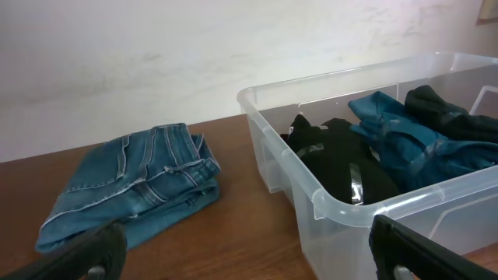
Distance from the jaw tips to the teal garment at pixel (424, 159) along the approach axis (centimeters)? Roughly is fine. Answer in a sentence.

It's 19 centimetres.

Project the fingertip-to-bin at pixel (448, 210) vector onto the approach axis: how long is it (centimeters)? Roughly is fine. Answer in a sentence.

I'd say 8 centimetres.

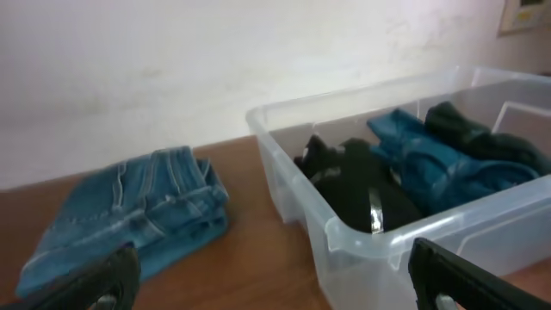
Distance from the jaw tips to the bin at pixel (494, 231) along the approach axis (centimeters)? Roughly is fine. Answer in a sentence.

It's 10 centimetres.

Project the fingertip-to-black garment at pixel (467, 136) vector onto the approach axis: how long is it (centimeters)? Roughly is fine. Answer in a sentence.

I'd say 27 centimetres.

